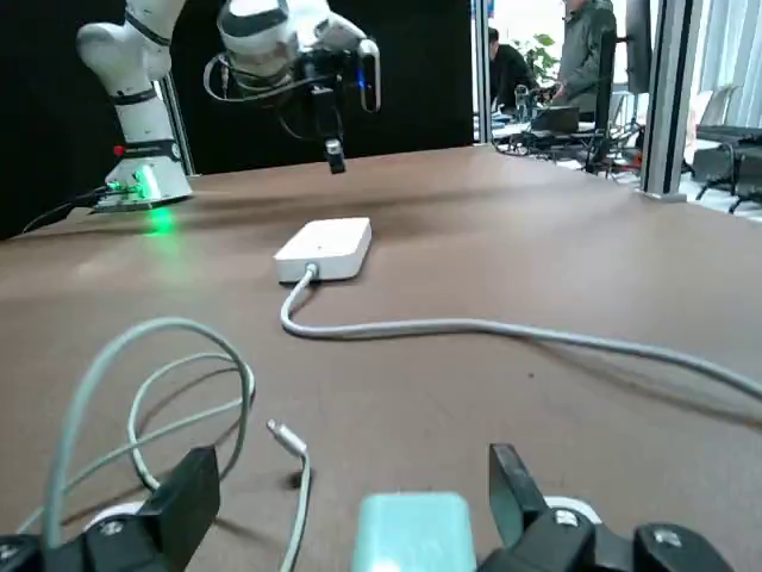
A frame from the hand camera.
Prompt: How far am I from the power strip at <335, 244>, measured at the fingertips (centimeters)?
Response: 37.2 centimeters

